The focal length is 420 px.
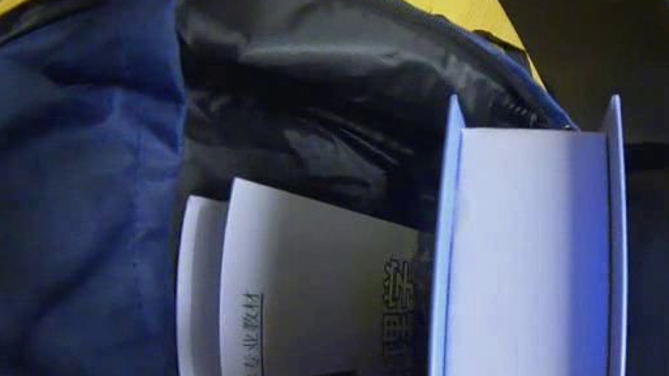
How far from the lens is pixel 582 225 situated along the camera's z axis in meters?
0.08

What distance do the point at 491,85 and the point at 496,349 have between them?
0.382ft

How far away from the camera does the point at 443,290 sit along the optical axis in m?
0.09

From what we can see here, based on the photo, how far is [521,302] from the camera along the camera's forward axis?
0.260ft

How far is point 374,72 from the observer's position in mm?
147

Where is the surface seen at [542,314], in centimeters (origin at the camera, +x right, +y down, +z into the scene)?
(4.4, 3.1, 7.6)

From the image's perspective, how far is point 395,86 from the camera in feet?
0.50

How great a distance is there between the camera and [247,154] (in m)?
0.17

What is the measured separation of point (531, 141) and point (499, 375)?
6.4 cm

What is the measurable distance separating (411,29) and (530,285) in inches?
4.41

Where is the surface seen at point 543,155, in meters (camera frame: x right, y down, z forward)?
(0.048, -0.010, 0.089)

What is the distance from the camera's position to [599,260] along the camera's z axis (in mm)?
75

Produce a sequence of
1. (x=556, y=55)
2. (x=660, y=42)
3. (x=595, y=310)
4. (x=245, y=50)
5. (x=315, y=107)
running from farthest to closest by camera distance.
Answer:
(x=556, y=55) → (x=660, y=42) → (x=315, y=107) → (x=245, y=50) → (x=595, y=310)

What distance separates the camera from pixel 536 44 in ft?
1.40

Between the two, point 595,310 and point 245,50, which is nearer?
point 595,310

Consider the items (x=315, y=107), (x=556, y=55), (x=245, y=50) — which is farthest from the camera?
(x=556, y=55)

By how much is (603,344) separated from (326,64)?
5.14 inches

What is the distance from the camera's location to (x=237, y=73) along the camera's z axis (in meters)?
0.14

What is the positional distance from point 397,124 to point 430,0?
0.20 meters

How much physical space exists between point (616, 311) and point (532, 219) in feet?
0.10

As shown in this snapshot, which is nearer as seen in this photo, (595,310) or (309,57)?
(595,310)

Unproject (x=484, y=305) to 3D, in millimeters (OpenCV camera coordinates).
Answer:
(32, 29, 82)
